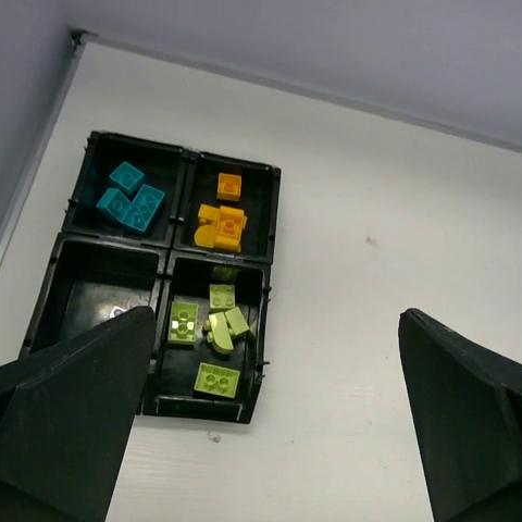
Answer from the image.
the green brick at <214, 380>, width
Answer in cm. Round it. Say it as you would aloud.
three centimetres
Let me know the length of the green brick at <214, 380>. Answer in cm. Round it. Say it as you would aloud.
five centimetres
